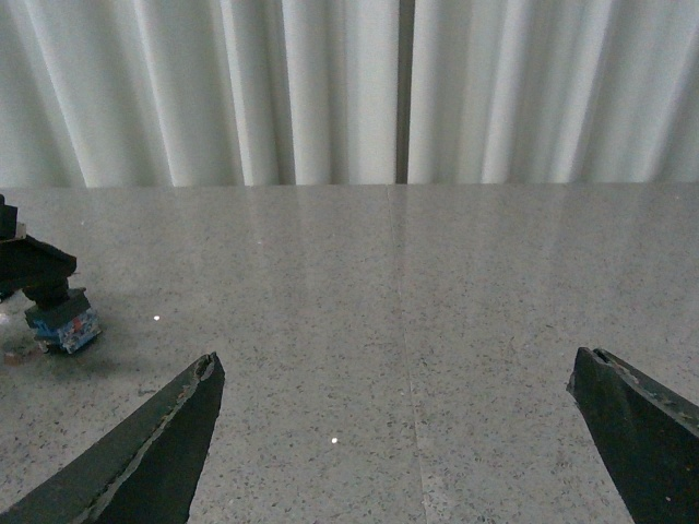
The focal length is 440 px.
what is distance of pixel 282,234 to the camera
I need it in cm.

roughly 53.5 cm

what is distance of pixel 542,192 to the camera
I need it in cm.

roughly 64.8 cm

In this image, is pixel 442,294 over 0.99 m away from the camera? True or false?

false

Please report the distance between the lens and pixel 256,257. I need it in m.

roughly 0.485 m

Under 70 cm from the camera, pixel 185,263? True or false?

true

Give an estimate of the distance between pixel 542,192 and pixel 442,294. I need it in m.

roughly 0.335 m

